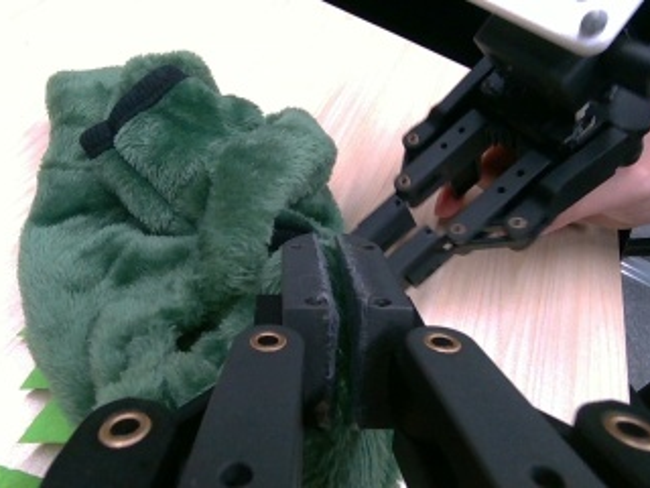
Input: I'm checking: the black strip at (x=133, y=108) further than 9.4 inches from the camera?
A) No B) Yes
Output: A
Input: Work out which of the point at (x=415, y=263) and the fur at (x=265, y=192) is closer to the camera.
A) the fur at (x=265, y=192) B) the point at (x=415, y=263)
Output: A
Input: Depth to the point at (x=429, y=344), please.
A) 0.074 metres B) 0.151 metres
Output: A
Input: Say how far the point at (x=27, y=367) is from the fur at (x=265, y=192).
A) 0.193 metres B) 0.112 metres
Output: B
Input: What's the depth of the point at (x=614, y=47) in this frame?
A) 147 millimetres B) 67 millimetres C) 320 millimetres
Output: A
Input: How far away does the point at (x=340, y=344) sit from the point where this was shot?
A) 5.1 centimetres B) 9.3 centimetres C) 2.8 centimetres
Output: B
